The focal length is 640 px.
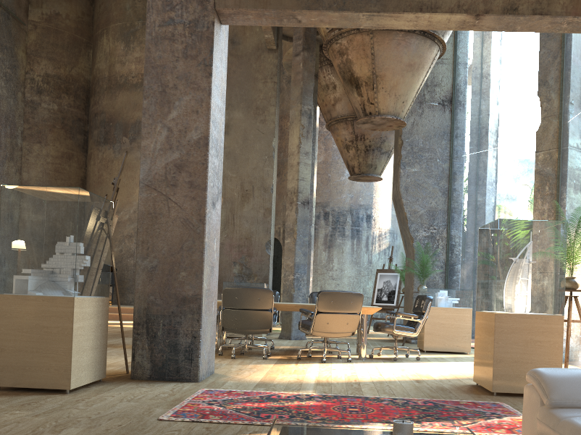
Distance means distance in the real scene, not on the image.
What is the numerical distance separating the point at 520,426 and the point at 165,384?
289 centimetres

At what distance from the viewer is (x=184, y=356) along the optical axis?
5.55 meters

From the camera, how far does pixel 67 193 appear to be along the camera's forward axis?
39318 mm

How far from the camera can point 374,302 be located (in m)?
14.8

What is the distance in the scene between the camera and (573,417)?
2.41 meters

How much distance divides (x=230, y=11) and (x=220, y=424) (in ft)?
12.4

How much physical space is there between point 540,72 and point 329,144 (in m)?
9.62

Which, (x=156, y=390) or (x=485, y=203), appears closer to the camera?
(x=156, y=390)

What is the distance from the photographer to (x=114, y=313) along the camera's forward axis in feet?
55.7

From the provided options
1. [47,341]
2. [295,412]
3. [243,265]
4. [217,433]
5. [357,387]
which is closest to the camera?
[217,433]

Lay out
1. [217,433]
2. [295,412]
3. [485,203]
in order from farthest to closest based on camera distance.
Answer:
1. [485,203]
2. [295,412]
3. [217,433]

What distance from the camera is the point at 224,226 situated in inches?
501

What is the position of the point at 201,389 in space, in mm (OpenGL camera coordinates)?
(-724, -1389, -5043)

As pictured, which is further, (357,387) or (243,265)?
(243,265)

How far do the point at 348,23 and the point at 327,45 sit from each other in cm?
469

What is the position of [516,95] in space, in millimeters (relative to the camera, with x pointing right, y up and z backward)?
(5461, 2930, -15628)

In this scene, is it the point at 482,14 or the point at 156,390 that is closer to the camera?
the point at 156,390

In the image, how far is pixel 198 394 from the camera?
4812 millimetres

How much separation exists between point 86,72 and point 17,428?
790 inches

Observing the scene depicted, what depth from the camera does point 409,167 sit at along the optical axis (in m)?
12.1

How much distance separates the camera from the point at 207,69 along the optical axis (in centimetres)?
586

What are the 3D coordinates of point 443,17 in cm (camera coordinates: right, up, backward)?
(136, 176, -583)

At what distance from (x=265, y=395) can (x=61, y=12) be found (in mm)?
19544
